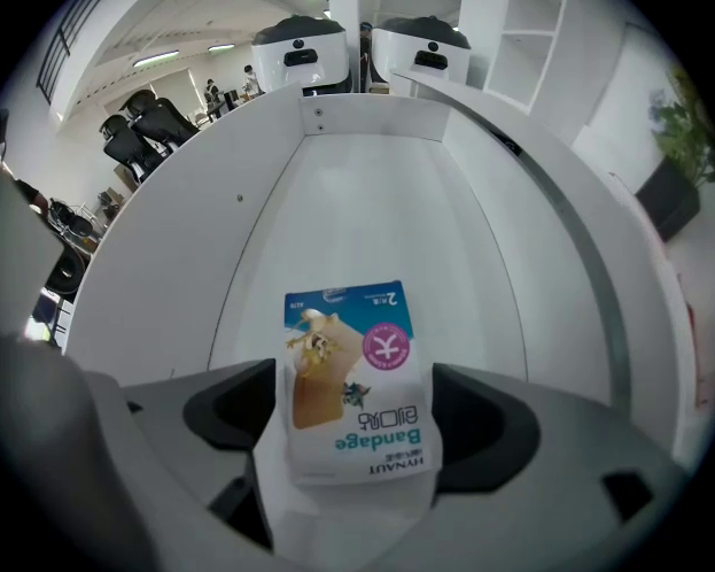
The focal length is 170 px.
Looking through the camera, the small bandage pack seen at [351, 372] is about 8.7 centimeters away.
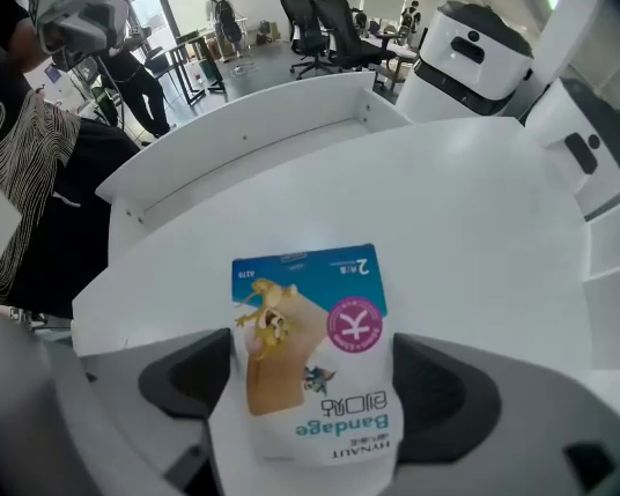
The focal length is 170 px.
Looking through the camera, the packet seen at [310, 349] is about 8.2 centimeters away.
